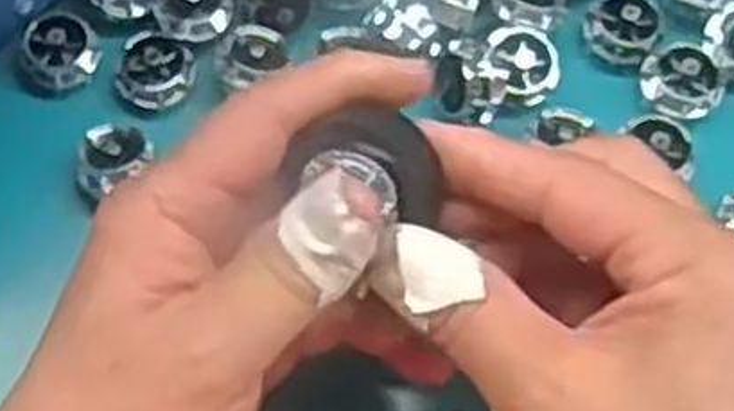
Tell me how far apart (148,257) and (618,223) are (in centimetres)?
10.7

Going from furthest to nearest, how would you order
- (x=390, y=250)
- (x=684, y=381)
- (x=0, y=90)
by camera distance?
(x=0, y=90) → (x=390, y=250) → (x=684, y=381)

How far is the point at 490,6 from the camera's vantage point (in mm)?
424

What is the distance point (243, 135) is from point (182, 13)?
11.7 centimetres

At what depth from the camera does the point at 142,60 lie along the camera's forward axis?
1.323 ft

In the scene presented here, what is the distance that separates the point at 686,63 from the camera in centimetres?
41.8

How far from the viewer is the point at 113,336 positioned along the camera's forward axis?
29.2 cm

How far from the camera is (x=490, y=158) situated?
310mm

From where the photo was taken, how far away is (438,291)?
30.3 centimetres

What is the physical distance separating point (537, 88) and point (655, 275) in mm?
131

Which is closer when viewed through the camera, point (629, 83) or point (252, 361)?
point (252, 361)

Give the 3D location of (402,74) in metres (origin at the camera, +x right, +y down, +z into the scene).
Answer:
(0.009, -0.032, 0.323)

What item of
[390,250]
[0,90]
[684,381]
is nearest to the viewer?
[684,381]

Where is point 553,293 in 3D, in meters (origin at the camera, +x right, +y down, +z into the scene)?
(0.047, 0.022, 0.337)

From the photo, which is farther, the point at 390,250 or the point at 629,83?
the point at 629,83

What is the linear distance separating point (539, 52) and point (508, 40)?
1.0cm

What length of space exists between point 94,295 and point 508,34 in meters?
0.17

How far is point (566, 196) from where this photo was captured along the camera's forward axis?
303mm

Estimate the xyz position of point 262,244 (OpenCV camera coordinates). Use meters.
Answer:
(-0.024, 0.009, 0.304)

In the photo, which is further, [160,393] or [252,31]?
[252,31]

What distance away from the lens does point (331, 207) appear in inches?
11.61

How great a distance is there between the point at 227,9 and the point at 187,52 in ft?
0.06

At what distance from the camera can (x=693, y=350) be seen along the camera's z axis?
280mm
